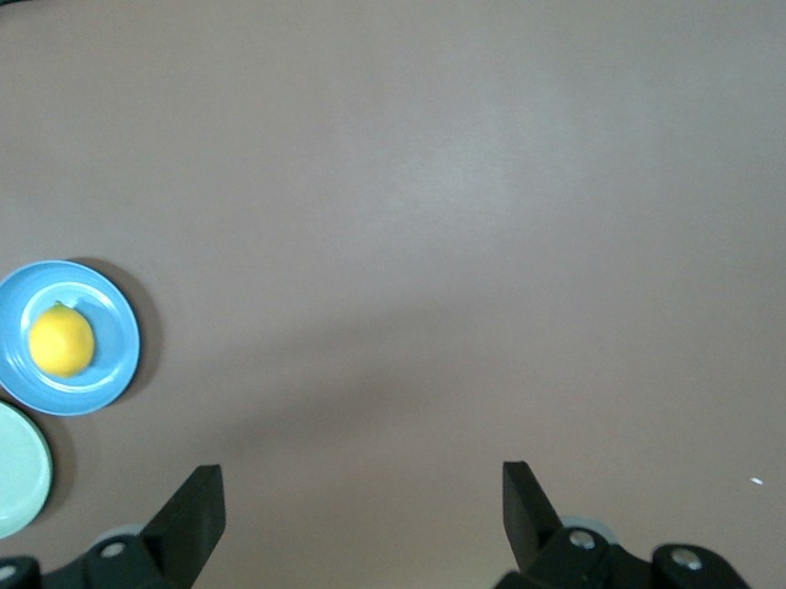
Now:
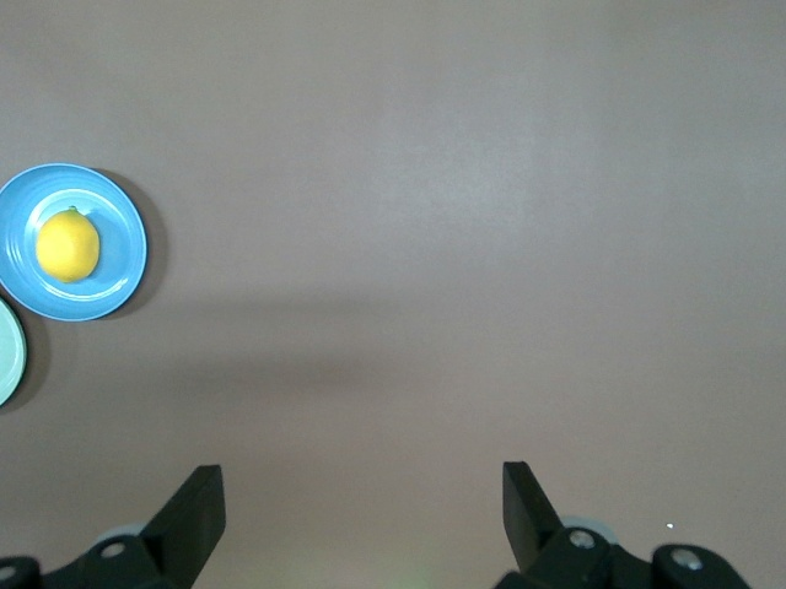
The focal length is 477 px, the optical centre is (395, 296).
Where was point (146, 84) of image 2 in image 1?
[98, 163]
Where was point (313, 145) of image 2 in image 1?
[273, 178]
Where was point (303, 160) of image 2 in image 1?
[267, 195]
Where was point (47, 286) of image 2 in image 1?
[53, 384]
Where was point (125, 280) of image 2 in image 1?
[125, 360]
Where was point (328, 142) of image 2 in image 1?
[287, 172]
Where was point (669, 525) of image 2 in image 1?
[756, 481]
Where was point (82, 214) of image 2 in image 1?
[69, 306]
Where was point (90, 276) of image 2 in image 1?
[90, 365]
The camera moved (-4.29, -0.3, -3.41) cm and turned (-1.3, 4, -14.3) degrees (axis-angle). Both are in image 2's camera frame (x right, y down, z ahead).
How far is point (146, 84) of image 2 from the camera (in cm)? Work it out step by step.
Match in image 1: (98, 163)
Lens distortion: small
Without the rotation = (98, 163) rotated by (1.3, -4, 14.3) degrees = (94, 68)
Disparity in x = 94 − 146 = -52 px
Pixels from centre = 94 − 395 = -301 px
Depth = (focal length × move right − pixels from centre × move ahead) ÷ disparity = (477 × (-4.29) − (-301) × (-3.41)) ÷ (-52) = (-2046.33 − 1026.41) ÷ (-52) = -3072.74 ÷ (-52) = 59.1 cm
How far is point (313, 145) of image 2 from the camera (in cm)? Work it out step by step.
Match in image 1: (273, 178)
Lens distortion: small
Without the rotation = (273, 178) rotated by (1.3, -4, 14.3) degrees = (272, 133)
Disparity in x = 272 − 313 = -41 px
Pixels from centre = 272 − 395 = -123 px
Depth = (focal length × move right − pixels from centre × move ahead) ÷ disparity = (477 × (-4.29) − (-123) × (-3.41)) ÷ (-41) = (-2046.33 − 419.43) ÷ (-41) = -2465.76 ÷ (-41) = 60.1 cm
